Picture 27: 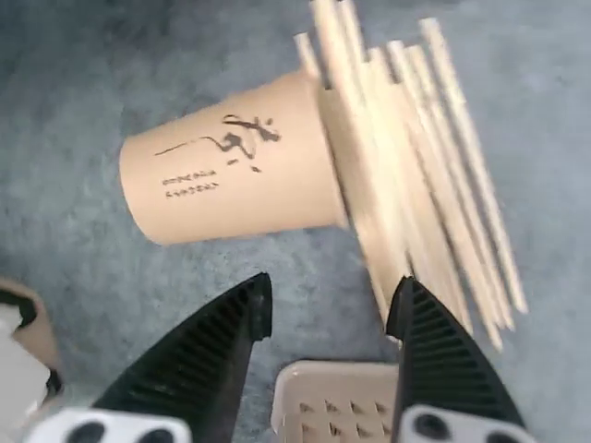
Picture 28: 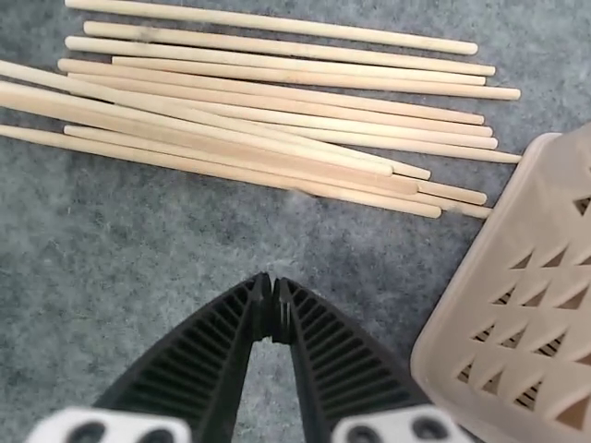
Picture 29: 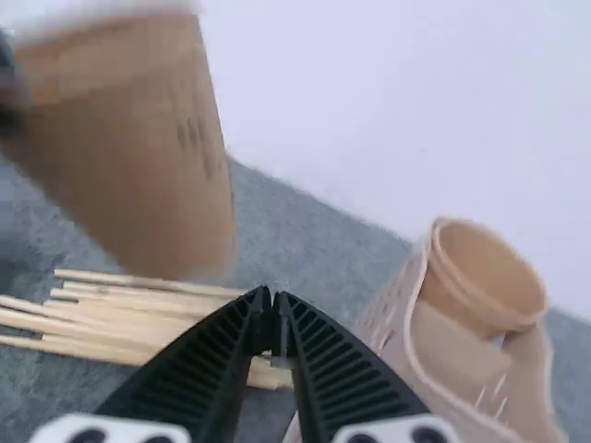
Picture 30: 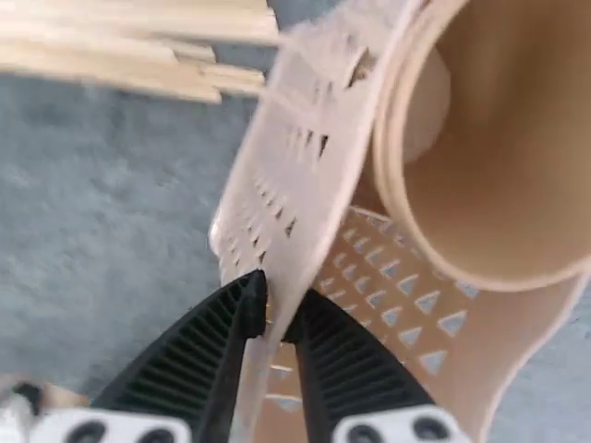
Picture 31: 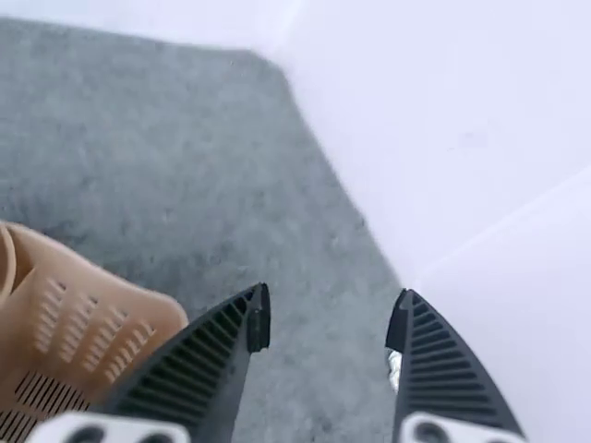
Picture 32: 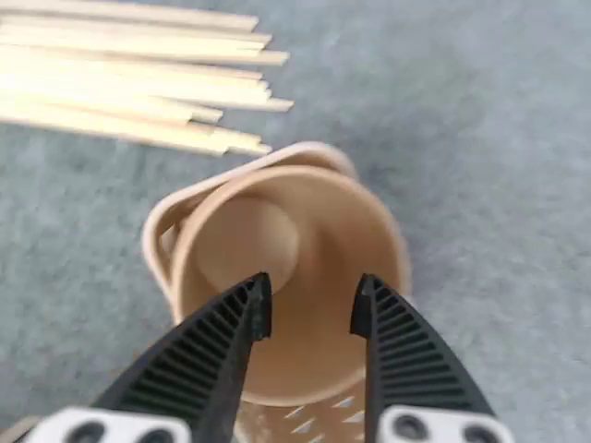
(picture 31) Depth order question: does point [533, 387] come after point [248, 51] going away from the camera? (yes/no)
No.
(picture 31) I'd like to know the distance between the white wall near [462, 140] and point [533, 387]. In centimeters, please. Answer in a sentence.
Point [533, 387] lies at a distance from the white wall near [462, 140] of about 28.8 centimetres.
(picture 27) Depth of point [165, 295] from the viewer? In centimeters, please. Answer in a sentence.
The distance from the camera to point [165, 295] is 25.6 centimetres.
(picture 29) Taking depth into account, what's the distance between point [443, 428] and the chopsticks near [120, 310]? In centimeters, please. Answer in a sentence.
A string stretched from point [443, 428] to the chopsticks near [120, 310] would measure 29.5 centimetres.
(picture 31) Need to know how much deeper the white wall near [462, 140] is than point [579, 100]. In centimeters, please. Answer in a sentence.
The depth of the white wall near [462, 140] minus the depth of point [579, 100] comes out to 8.9 centimetres.
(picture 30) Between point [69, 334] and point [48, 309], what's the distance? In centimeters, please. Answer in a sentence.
The Euclidean distance from point [69, 334] to point [48, 309] measures 2.0 centimetres.
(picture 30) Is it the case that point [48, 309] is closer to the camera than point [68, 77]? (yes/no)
No.
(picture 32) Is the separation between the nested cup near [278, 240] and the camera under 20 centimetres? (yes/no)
No.
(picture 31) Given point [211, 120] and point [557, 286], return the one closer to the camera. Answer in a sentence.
Depth-wise, of point [211, 120] and point [557, 286], the nearer is point [557, 286].
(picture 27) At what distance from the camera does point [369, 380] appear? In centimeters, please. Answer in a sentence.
Point [369, 380] appears at a camera distance of 28.1 centimetres.
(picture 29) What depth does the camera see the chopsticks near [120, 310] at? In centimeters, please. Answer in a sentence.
The camera's distance to the chopsticks near [120, 310] comes out to 32.3 centimetres.
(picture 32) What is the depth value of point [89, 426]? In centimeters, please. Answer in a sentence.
Relative to the camera, point [89, 426] sits at a depth of 7.1 centimetres.
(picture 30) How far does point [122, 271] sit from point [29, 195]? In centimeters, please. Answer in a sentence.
The estimated distance from point [122, 271] to point [29, 195] is 6.5 centimetres.
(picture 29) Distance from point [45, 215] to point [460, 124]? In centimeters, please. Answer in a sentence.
Point [460, 124] and point [45, 215] are 44.0 centimetres apart.
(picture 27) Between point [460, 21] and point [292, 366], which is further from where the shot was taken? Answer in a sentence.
Looking at point [292, 366] and point [460, 21], the one further back is point [292, 366].
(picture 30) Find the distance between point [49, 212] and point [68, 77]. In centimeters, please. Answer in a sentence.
Point [49, 212] and point [68, 77] sit about 7.6 centimetres from each other.
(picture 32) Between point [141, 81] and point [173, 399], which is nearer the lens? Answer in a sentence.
In the depth comparison of point [173, 399] and point [141, 81], the closer one is point [173, 399].
